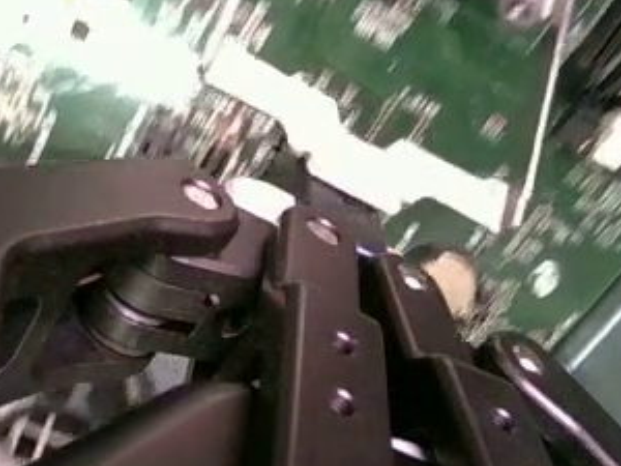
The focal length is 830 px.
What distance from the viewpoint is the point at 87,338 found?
0.352 ft

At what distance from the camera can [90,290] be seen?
0.11 meters

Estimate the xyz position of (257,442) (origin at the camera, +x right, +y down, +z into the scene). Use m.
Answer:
(-0.005, 0.020, 0.079)

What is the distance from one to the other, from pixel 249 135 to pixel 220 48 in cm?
2.1

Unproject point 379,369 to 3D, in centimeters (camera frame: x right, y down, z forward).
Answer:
(0.8, 1.6, 9.5)

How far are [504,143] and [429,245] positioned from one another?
0.100 feet

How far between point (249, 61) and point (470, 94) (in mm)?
50

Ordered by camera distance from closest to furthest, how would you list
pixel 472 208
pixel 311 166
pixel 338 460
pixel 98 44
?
pixel 338 460 → pixel 311 166 → pixel 98 44 → pixel 472 208

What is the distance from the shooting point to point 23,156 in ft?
0.63

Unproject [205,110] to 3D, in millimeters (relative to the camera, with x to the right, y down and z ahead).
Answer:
(-24, -28, 188)

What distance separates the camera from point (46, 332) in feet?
0.33

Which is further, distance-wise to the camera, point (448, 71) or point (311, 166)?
point (448, 71)

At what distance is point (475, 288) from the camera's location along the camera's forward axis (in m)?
0.21

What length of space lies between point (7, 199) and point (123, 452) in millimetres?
34

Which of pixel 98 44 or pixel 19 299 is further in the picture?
pixel 98 44

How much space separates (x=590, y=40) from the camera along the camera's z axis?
18.1 cm

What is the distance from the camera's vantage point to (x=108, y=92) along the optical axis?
185mm

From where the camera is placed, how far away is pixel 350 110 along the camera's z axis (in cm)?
18.9

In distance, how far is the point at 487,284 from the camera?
0.21 meters

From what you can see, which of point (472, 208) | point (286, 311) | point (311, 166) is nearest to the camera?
point (286, 311)

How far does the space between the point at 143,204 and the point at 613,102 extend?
0.12 meters

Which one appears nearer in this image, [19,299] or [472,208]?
[19,299]
